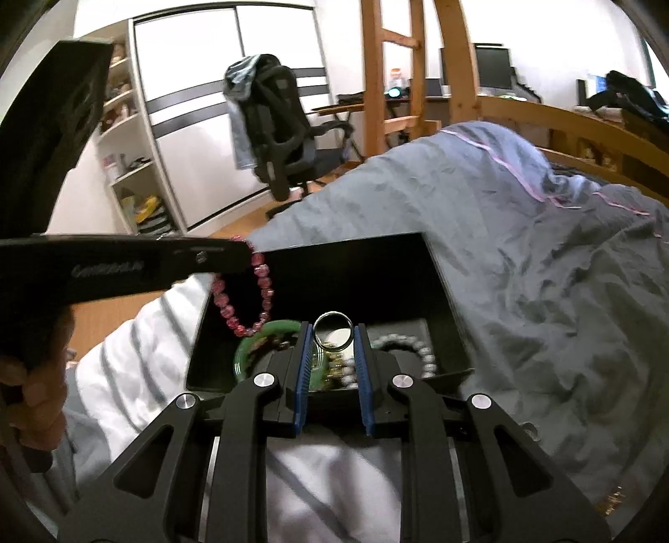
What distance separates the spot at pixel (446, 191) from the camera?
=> Maybe 32.2cm.
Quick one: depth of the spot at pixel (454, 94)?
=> It's about 60.9cm away.
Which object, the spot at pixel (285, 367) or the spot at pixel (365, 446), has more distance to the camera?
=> The spot at pixel (365, 446), by depth.
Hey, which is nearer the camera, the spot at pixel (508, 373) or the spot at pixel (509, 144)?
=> The spot at pixel (508, 373) sits closer.
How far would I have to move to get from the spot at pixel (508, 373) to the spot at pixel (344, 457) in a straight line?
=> Around 13.2cm, point to point.
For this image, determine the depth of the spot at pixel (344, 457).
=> About 12.6cm.
